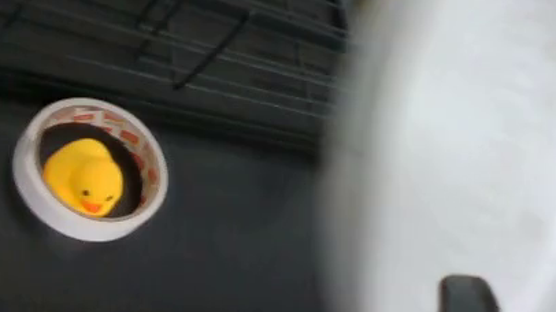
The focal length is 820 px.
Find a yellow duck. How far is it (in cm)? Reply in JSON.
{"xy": [82, 177], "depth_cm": 51.0}
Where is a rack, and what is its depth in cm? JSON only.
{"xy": [184, 30], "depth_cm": 66.0}
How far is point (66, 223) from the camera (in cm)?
50.2
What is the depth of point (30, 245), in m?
0.49
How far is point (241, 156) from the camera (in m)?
0.64
